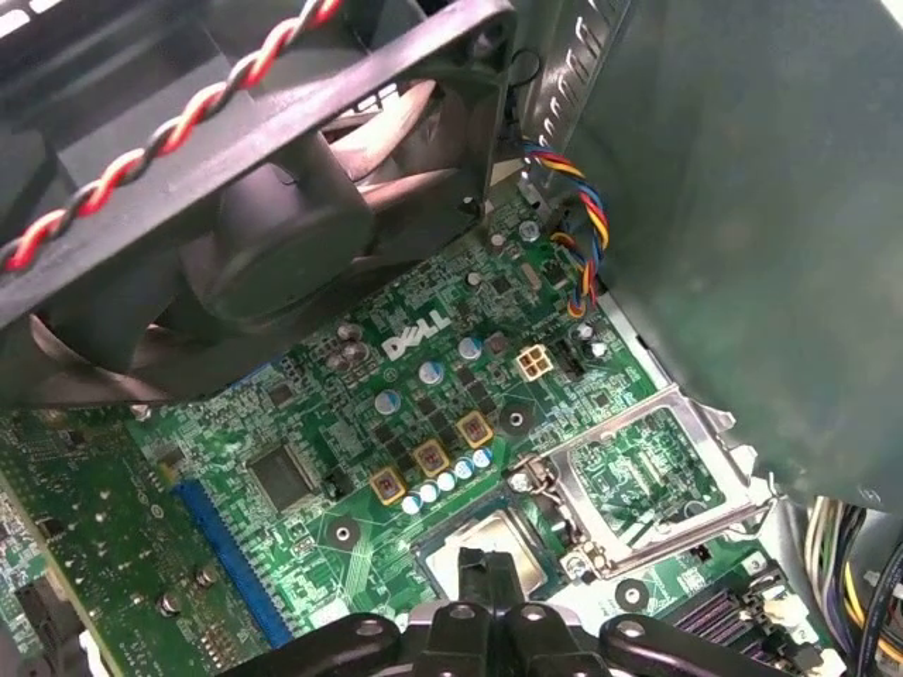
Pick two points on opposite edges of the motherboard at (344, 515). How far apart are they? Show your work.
True size ≈ 19.1 cm
Opposite edges: (94, 633), (655, 369)
Size in pixels = √((655 - 94)² + (633 - 369)²) = 620 px
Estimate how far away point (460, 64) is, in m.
0.075
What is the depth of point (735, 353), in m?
0.156
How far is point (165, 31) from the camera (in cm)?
6.9
